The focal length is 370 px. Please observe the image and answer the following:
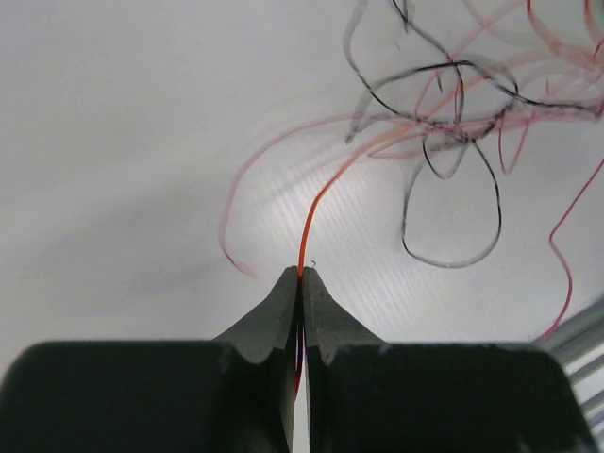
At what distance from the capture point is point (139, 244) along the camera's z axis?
26.1cm

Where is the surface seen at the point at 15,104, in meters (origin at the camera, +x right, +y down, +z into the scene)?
(-0.183, -0.087, 0.247)

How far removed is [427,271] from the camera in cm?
29.3

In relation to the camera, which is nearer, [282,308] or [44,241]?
[282,308]

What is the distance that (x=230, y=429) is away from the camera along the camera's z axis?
1.38 inches

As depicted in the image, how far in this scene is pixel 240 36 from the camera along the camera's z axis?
0.266 metres

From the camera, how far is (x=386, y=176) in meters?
0.285

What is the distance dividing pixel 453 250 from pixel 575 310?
13.4cm

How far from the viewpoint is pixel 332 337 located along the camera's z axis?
0.079m

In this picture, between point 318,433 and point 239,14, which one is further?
point 239,14

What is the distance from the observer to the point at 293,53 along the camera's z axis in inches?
10.69

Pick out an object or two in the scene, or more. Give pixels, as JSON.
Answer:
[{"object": "single orange strand", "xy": [303, 241]}]

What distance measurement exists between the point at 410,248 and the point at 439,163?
7.2 centimetres

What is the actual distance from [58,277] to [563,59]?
0.434 meters

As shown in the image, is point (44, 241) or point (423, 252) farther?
point (423, 252)

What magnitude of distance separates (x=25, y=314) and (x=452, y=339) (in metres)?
0.318

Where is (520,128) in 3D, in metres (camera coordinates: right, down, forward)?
(0.191, -0.089, 0.301)

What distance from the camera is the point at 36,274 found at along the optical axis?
0.252m
